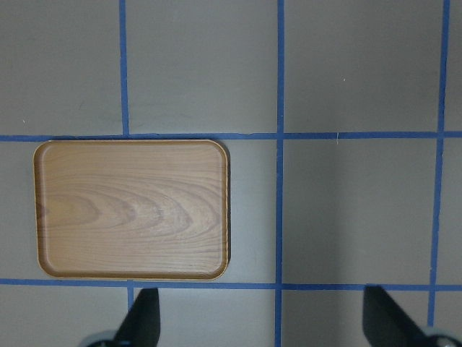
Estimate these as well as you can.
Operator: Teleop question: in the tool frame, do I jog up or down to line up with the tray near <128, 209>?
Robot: Down.
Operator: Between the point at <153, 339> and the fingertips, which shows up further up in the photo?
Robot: The fingertips.
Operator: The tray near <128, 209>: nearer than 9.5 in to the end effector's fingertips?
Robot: No.
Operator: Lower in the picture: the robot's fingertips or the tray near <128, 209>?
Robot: The robot's fingertips.
